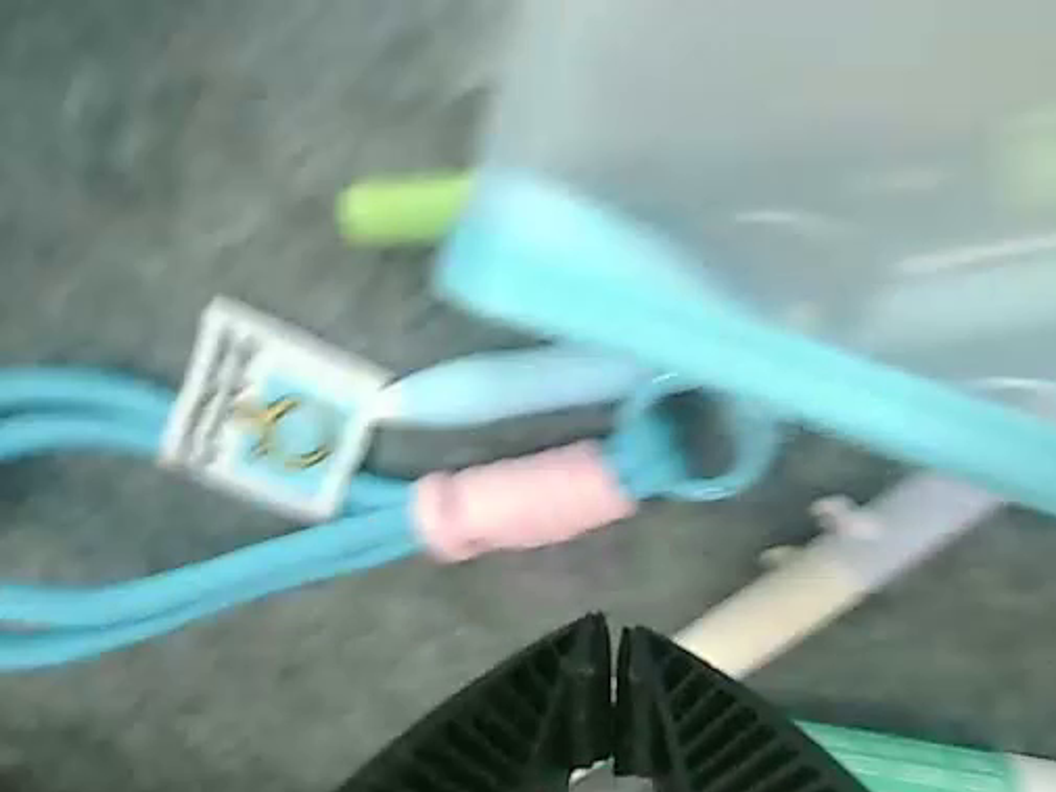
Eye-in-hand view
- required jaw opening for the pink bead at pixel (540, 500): 0.6 inches
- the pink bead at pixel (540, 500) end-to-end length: 1.4 inches
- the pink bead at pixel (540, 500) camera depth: 6.3 inches
